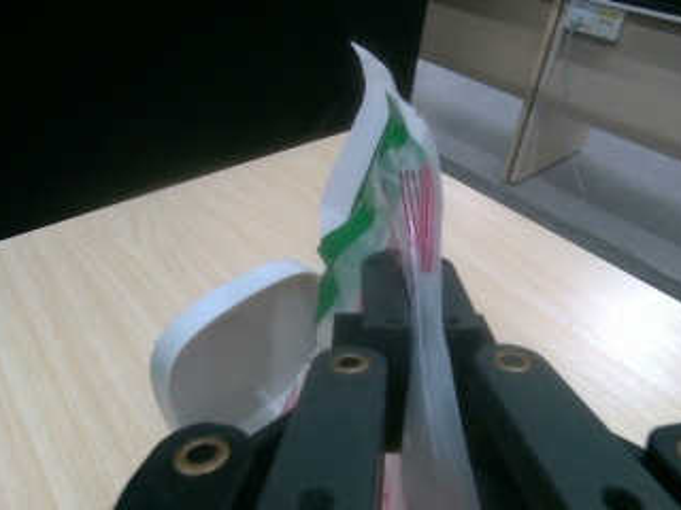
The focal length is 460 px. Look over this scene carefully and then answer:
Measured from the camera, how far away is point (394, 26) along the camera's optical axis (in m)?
1.204

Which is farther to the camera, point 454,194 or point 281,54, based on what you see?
point 281,54

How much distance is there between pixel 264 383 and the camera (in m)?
0.192

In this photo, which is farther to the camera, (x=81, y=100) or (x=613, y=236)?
(x=613, y=236)

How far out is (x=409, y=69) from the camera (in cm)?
133.4

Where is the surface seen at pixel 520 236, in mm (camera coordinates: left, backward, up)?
(-195, -491, 19)

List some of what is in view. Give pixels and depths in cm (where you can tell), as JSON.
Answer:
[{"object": "white lid", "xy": [230, 343], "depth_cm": 16.0}, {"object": "pouch", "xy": [392, 202]}]

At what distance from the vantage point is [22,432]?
0.984 feet

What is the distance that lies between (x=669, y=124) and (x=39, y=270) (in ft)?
5.540

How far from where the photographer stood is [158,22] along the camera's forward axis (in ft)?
2.467

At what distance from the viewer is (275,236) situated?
465mm

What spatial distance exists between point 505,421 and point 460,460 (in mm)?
17

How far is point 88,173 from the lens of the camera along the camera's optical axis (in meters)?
0.790

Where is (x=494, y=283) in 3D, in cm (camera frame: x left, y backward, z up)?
(-14.6, -43.1, -2.7)

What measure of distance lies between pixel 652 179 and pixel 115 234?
2.286m

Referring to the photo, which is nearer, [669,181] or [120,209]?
[120,209]

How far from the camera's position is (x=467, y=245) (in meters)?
0.475

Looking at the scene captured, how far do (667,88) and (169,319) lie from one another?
1.605 metres
